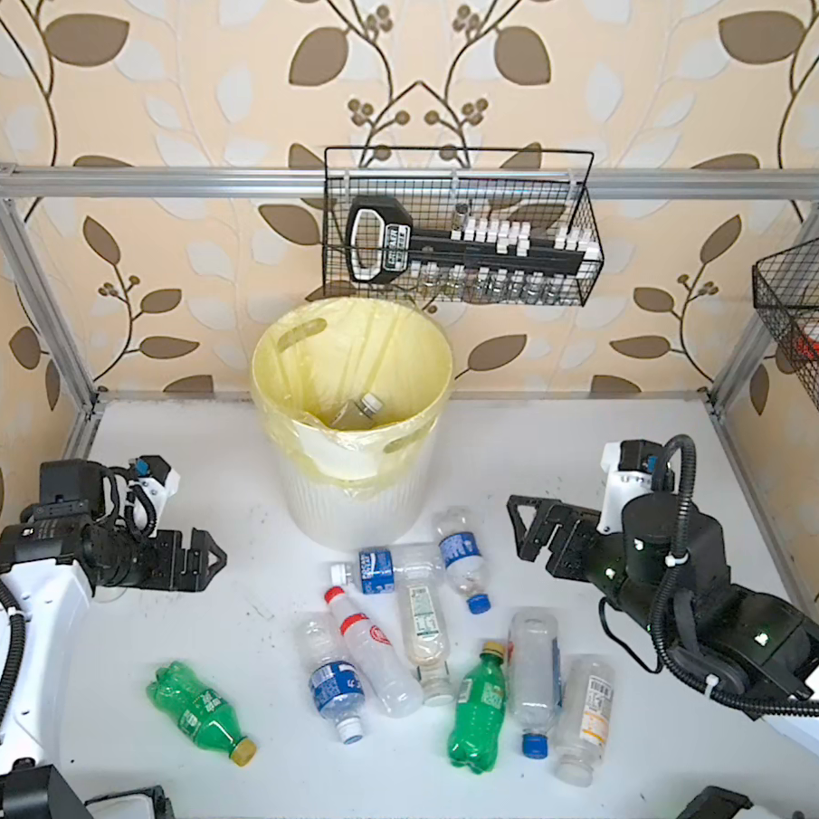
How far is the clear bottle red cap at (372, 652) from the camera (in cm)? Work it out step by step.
Opposite edges: (337, 585), (407, 719)
True span ≈ 20.7 cm
Apparent span = √((407 − 337)² + (719 − 585)²) = 151 px
Focal length ≈ 670 px
Distance from the camera = focal length × true span ÷ apparent span = 670 × 20.7 ÷ 151 = 91.8 cm
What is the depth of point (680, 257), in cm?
103.9
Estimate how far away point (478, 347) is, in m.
1.18
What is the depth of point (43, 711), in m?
0.46
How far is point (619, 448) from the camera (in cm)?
62.6
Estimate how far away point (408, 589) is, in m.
0.92
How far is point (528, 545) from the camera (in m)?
0.64
